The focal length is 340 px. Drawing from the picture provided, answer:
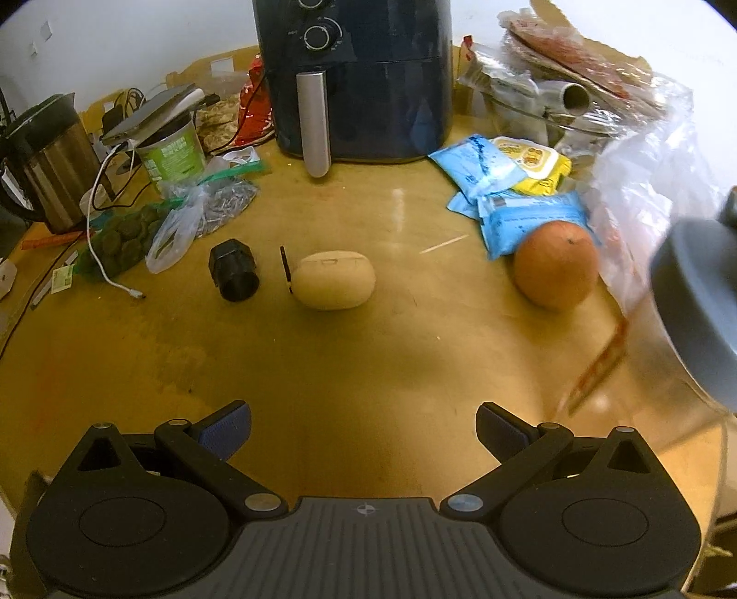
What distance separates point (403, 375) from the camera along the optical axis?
26.0cm

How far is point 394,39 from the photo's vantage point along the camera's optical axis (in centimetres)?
29.4

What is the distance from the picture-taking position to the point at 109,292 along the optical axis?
0.35 meters

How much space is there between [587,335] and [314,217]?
31.3cm

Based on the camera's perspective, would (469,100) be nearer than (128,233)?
No

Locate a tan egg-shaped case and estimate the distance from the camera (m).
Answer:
(334, 286), 0.273 m

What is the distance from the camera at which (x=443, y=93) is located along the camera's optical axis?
1.249 feet

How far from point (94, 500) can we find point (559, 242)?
1.001 feet

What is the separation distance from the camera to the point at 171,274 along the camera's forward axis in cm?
35.3

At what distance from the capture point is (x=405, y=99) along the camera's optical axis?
360 millimetres

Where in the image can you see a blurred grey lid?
(700, 300)

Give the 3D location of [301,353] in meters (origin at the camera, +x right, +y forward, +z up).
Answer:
(-0.051, 0.279, -0.026)

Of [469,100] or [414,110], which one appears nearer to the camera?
[414,110]

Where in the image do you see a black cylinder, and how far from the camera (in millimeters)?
(233, 270), 291 millimeters

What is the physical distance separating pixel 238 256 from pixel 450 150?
0.30 meters

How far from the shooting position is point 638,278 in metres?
0.25

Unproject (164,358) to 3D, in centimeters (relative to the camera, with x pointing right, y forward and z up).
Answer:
(-18.9, 28.6, -3.4)

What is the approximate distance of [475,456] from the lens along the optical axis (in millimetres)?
219

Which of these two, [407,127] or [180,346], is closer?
[180,346]

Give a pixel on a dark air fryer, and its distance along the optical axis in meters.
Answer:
(355,79), 0.335 meters

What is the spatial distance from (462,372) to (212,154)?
54.0cm

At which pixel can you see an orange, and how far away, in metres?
(555,270), 0.247 metres
